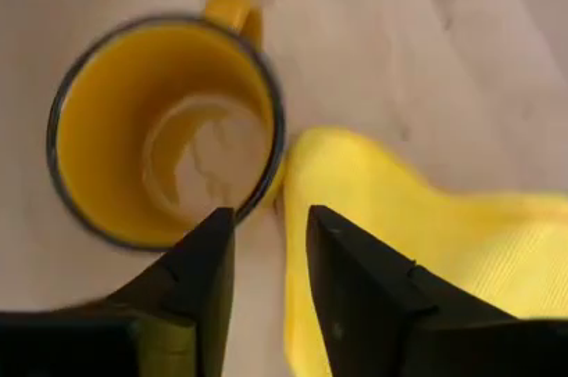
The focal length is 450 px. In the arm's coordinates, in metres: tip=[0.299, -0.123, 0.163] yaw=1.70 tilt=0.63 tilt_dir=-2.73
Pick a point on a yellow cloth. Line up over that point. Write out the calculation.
Yellow cloth: pixel (450, 259)
Going straight down, the gripper lands at: (305, 251)
Offset right in the image ≈ 0.073 m
Offset up in the image ≈ -0.006 m
Image right, in the arm's axes = (cos(yaw), sin(yaw)) = (cos(1.70), sin(1.70)) = (-0.129, 0.992)
Image up, in the arm's axes = (-sin(yaw), cos(yaw)) = (-0.992, -0.129)
Move = offset right × image right + offset up × image up = 0.073 × (-0.129, 0.992) + (-0.006) × (-0.992, -0.129) = (-0.003, 0.073) m
New position = tip + move = (0.299, -0.123) + (-0.003, 0.073) = (0.296, -0.050) m
Distance to move = √((-0.003)² + 0.073²) = 0.073 m
Lined up already (within 0.02 m)? 0.073 ≥ 0.02, so no
